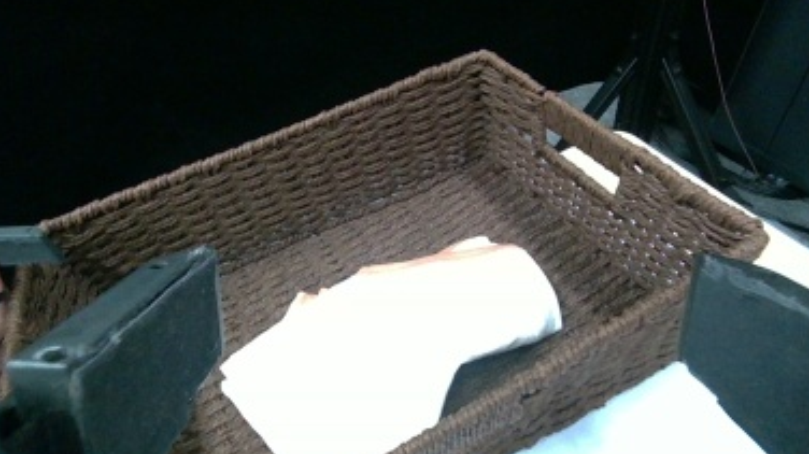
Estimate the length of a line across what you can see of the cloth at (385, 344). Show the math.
Physical span ≈ 22.3 cm
Endpoints: (264, 438), (513, 246)
Span in pixels = √((513 − 264)² + (438 − 246)²) = 314 px
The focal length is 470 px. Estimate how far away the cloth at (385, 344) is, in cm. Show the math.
Distance = focal length × physical span / span in pixels = 470 × 22.3 / 314 = 33.4 cm
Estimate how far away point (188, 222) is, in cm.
37.4
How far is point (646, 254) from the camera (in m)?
0.31
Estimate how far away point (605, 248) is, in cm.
35.5
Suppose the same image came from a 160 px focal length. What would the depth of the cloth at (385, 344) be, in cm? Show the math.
Distance = focal length × physical span / span in pixels = 160 × 22.3 / 314 = 11.4 cm
